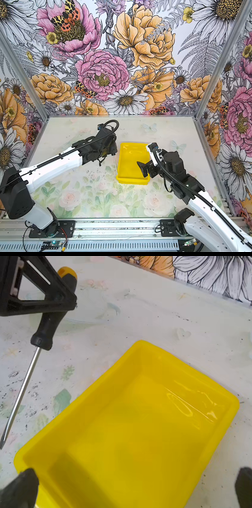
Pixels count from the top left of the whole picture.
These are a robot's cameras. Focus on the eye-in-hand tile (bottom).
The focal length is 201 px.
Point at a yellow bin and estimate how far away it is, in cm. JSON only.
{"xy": [135, 438], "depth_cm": 31.6}
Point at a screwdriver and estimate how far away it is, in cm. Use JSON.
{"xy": [45, 331], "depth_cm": 20.8}
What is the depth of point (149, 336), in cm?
45.5
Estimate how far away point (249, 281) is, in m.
0.51
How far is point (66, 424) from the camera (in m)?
0.27
